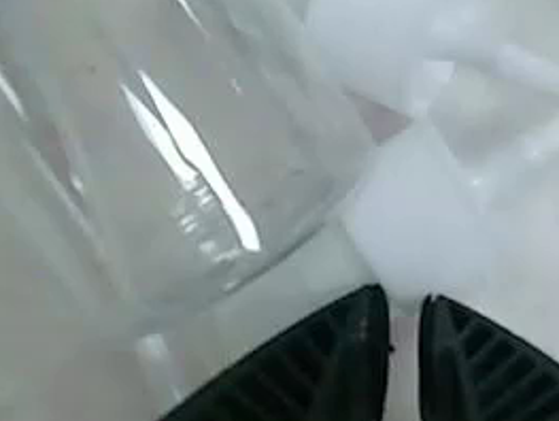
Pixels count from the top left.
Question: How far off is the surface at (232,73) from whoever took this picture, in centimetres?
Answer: I'd say 14.7 centimetres.

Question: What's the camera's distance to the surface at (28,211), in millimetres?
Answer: It's roughly 151 millimetres from the lens.

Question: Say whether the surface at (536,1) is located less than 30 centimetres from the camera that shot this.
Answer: yes

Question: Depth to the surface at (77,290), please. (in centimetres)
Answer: Maybe 14.9 centimetres.

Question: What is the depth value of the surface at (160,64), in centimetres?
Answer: Roughly 14.9 centimetres from the viewpoint.

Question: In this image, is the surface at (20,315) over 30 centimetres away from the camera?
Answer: no

